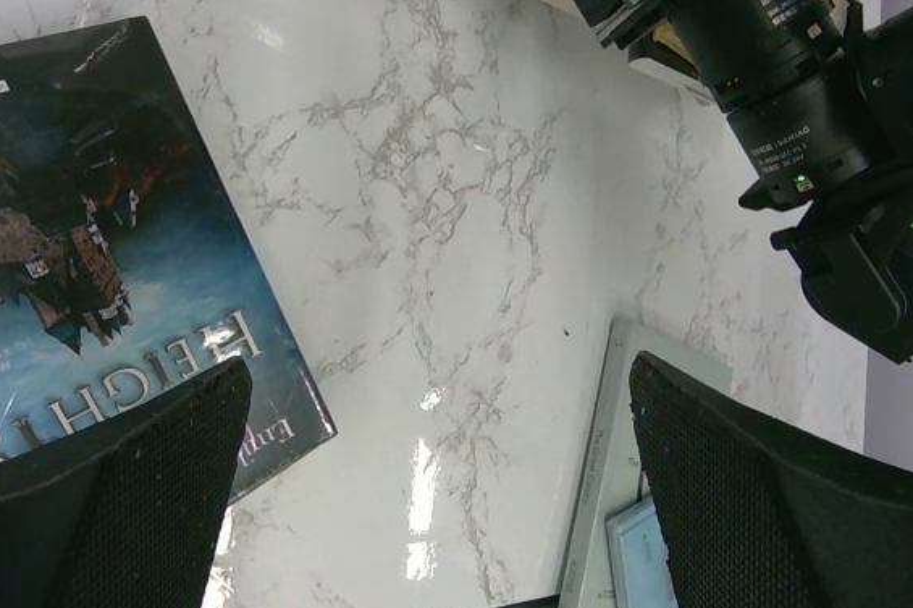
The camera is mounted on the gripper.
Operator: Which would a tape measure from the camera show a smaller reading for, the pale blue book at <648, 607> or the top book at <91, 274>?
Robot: The top book.
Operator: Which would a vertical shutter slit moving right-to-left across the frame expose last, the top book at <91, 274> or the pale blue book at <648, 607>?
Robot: The top book.
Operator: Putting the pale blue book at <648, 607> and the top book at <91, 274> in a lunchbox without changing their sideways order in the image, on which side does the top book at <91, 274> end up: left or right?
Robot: Left.
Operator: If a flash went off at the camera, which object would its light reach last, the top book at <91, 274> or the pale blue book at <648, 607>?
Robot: The pale blue book.
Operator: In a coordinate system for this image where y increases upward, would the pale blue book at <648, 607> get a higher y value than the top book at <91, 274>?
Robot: No.
